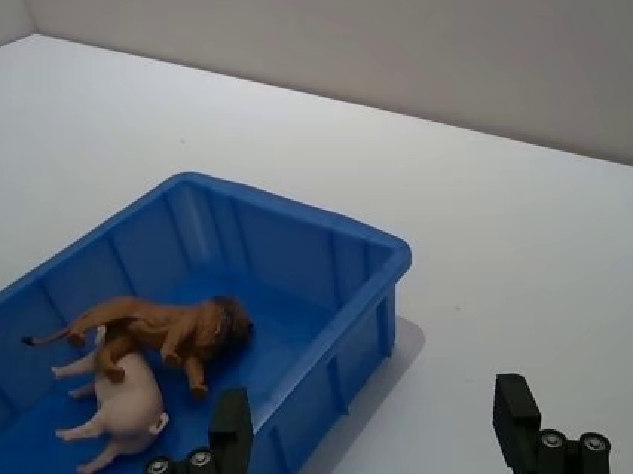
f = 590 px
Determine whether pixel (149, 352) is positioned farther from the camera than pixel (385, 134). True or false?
False.
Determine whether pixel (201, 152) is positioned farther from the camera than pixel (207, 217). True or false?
True.
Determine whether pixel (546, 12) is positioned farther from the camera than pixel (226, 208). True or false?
True.
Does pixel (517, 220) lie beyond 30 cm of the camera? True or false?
True.
